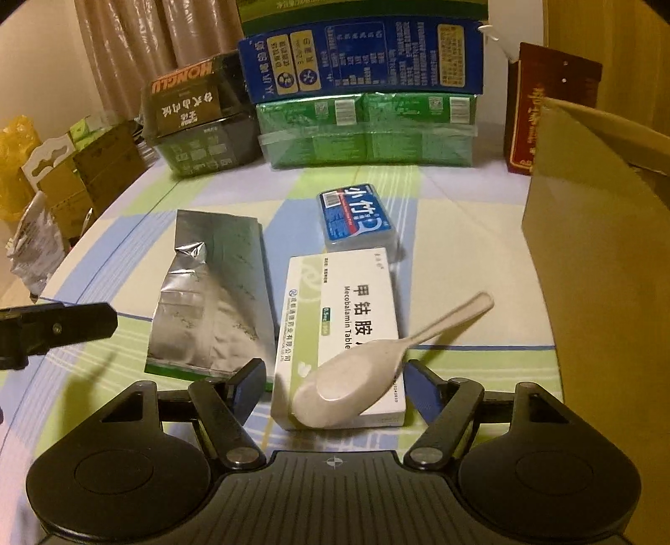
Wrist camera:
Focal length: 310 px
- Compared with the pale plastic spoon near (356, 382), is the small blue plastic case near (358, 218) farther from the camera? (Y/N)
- Y
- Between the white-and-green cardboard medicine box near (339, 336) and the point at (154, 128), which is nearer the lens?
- The white-and-green cardboard medicine box near (339, 336)
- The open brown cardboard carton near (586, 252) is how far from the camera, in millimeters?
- 130 mm
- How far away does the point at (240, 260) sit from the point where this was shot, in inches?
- 9.1 in
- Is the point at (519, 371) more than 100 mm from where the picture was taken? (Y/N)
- Y
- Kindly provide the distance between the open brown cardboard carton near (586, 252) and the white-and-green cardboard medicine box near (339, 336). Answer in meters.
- 0.152 m
